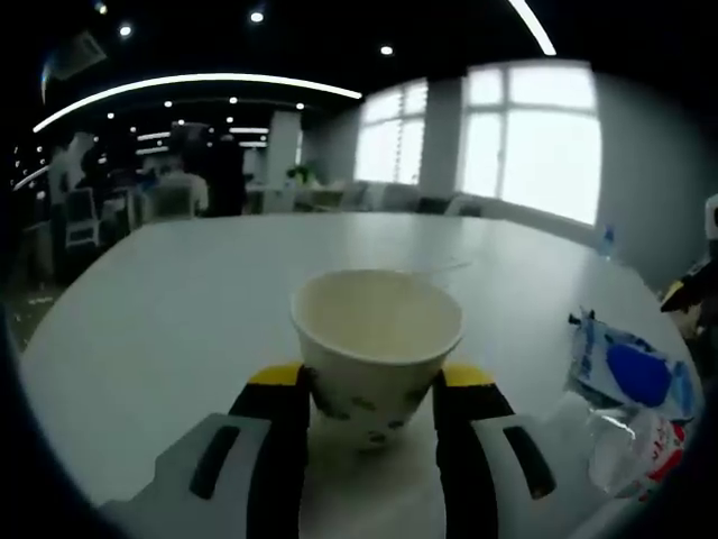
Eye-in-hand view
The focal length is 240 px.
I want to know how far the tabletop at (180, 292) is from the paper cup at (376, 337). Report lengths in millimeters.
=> 244 millimeters
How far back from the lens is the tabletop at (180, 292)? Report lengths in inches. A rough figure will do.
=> 8 inches
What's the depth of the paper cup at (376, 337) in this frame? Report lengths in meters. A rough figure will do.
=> 0.12 meters
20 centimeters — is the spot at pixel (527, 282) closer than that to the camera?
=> No
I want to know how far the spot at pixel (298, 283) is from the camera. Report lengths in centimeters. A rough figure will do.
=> 28 centimeters
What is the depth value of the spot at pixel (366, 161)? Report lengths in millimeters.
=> 4145 millimeters
